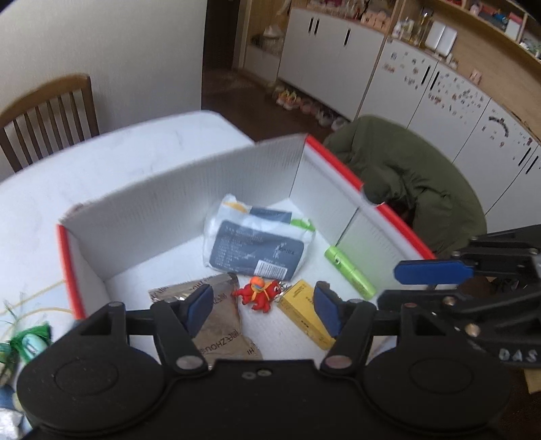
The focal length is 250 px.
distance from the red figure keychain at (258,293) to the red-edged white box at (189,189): 0.125 metres.
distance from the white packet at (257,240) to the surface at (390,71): 1.790 metres.
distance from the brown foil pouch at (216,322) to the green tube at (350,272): 0.170 metres.
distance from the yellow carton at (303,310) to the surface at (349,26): 2.077 metres.
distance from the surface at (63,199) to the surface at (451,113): 1.846 metres.
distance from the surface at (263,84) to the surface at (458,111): 1.968 metres.
